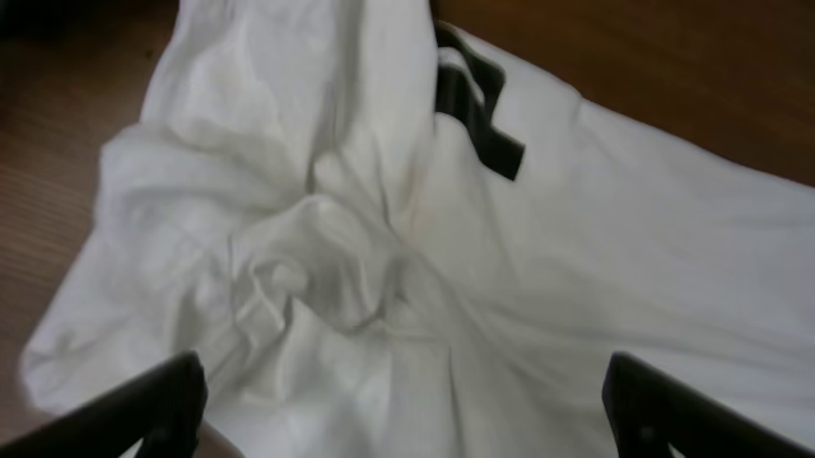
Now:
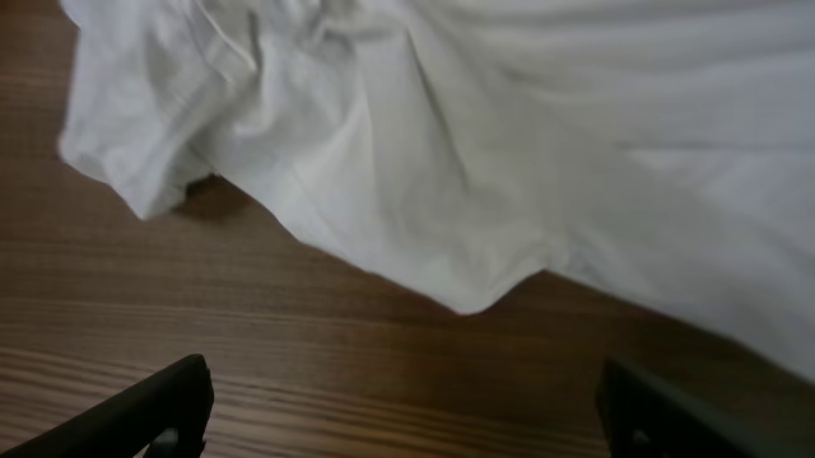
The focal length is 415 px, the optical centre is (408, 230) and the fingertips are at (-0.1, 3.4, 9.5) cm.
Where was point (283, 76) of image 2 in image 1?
[310, 346]
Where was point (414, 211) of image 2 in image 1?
out of view
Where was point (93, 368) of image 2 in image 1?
out of view
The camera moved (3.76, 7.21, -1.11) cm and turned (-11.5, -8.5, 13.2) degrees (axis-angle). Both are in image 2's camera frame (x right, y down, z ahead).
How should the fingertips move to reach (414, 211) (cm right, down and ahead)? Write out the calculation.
Match in image 1: out of view, so can't triangulate
Depth by eye: about 19.2 cm
Right of the camera = (x - centre x) * depth / focal length = (414 - 408) * 19.2 / 415 = 0.3 cm
Down from the camera = (y - centre y) * depth / focal length = (211 - 230) * 19.2 / 415 = -0.9 cm
Offset = (right, down, depth) - fingertips = (0.3, -0.9, 19.2) - (-0.1, 3.4, 9.5) = (0.4, -4.3, 9.7) cm
Between the fingers? no
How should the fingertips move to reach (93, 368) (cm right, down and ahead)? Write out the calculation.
Match in image 1: out of view, so can't triangulate
Depth by eye: about 20.1 cm
Right of the camera: about -15.5 cm
Down from the camera: about 6.8 cm
Offset = (right, down, depth) - fingertips = (-15.5, 6.8, 20.1) - (-0.1, 3.4, 9.5) = (-15.4, 3.4, 10.6) cm
Between the fingers? no
